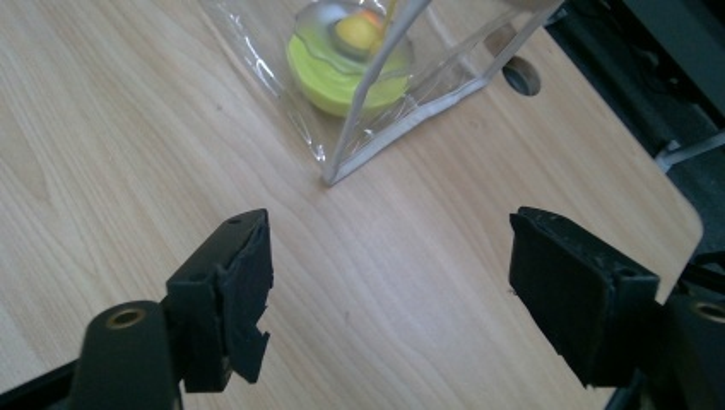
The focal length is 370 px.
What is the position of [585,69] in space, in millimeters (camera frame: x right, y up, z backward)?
(963, 584, -1588)

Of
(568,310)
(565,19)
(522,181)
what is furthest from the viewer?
(565,19)

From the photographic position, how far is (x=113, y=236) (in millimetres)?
210

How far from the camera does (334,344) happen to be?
0.759 feet

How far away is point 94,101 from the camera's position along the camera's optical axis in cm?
23.0

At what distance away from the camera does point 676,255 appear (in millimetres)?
368

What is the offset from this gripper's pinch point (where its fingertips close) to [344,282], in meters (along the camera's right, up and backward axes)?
(-0.020, -0.045, -0.134)

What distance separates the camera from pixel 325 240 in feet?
0.823

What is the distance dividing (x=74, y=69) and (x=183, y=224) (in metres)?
0.123

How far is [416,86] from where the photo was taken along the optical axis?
292mm

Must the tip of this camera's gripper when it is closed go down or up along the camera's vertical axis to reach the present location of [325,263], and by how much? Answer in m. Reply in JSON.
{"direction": "down", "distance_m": 0.033}

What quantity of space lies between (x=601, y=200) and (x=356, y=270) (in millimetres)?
262

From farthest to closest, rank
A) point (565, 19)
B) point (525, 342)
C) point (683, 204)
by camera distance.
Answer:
point (565, 19) → point (683, 204) → point (525, 342)

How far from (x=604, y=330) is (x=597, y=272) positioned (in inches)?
0.41

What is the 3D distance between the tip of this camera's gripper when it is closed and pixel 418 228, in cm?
17.0

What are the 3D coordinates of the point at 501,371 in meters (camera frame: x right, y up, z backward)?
(0.100, -0.119, -0.263)

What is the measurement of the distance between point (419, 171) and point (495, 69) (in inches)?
5.18

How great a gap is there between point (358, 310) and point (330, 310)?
18 mm

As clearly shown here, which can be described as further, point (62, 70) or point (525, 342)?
point (525, 342)

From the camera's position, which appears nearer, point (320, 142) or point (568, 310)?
point (568, 310)

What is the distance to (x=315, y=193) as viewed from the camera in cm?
26.0

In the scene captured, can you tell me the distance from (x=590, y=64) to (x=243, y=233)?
1945 mm

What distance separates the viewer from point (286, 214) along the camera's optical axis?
0.814 feet

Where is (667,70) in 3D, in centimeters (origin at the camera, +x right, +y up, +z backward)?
(142.1, 62.3, -171.4)

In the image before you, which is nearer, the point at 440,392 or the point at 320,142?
the point at 440,392

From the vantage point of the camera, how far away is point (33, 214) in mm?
201

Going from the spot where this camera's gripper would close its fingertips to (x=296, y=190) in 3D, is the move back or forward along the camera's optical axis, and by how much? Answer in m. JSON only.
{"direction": "forward", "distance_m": 0.143}
